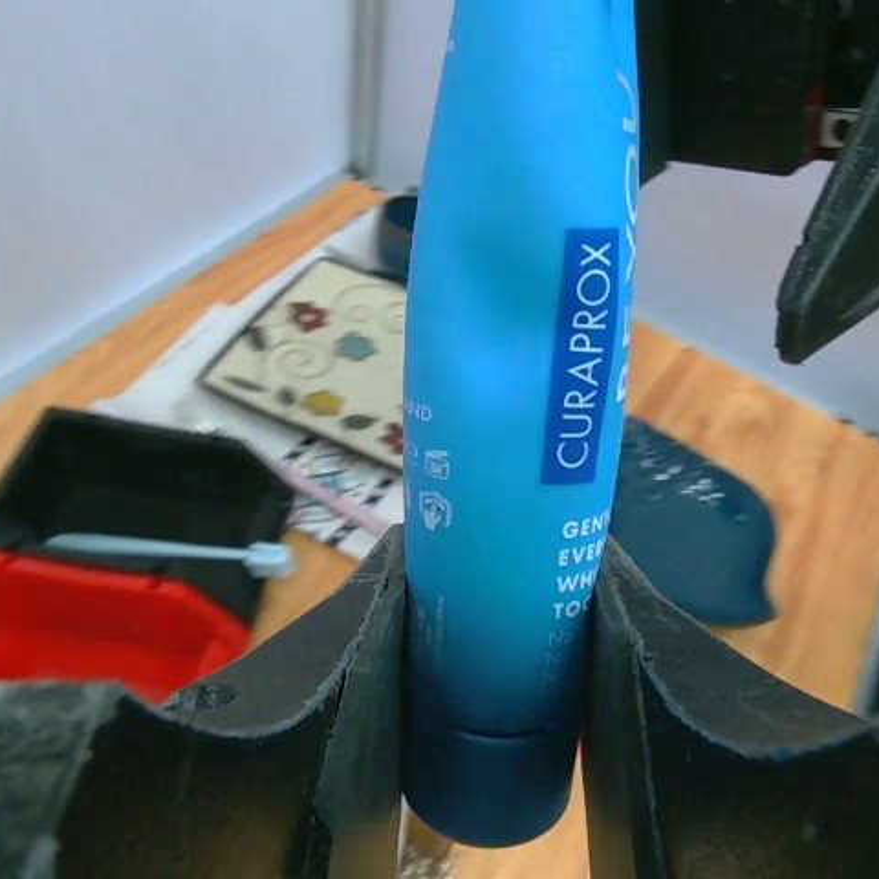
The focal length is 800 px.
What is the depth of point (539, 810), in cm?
11.7
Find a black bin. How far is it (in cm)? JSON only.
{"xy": [127, 495], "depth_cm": 60.8}
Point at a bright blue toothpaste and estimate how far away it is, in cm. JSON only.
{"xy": [520, 367], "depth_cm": 9.4}
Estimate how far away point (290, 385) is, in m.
0.69
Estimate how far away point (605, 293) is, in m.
0.09
